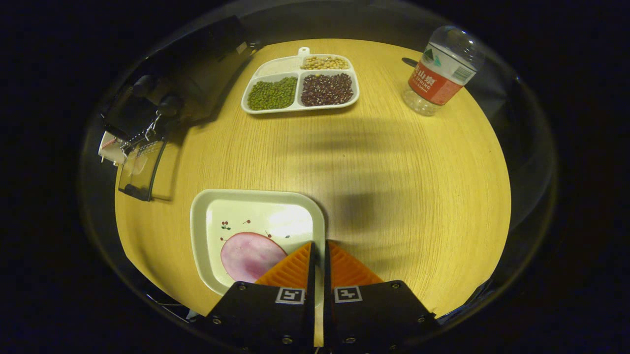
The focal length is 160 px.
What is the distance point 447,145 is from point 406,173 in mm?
91

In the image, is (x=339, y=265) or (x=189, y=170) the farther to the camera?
(x=189, y=170)

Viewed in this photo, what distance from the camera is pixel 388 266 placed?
12.5cm

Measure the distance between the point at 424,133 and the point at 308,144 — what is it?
0.147 m

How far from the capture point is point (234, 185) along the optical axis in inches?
6.28

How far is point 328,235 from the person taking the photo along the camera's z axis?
139 millimetres

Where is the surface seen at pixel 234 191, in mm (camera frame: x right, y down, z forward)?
(-84, 13, 146)

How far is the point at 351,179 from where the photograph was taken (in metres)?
0.150

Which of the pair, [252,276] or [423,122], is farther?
[423,122]

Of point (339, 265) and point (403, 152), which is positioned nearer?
point (339, 265)

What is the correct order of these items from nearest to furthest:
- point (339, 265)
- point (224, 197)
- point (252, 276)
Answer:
point (339, 265) → point (252, 276) → point (224, 197)

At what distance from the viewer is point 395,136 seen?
0.158 metres

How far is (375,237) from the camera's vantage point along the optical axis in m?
0.135

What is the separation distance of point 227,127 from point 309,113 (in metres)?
0.115

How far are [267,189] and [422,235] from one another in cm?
17.3

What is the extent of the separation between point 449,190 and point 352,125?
14.7 centimetres

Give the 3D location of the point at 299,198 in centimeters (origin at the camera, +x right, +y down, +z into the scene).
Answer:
(-1.5, 1.9, 14.2)

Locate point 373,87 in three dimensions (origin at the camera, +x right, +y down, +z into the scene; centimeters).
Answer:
(8.4, -15.3, 17.9)

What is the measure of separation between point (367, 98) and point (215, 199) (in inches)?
9.39

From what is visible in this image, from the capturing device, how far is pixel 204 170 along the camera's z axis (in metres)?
0.169

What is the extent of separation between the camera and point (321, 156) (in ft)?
0.520

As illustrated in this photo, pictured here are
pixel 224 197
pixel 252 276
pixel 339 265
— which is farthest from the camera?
pixel 224 197

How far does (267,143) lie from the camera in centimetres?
16.8
